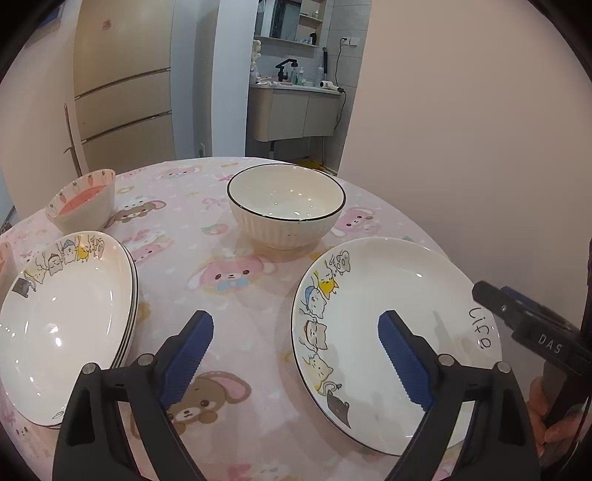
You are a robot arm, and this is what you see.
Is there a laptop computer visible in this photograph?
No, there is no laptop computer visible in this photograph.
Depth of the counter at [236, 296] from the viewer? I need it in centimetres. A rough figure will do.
19 cm
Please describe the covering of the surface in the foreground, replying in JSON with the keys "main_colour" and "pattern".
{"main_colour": "pink", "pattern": "cartoon animals"}
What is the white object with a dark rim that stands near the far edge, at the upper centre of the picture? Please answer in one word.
Bowl
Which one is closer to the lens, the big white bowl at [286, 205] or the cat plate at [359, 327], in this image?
The cat plate
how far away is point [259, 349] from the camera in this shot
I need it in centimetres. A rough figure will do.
16 cm
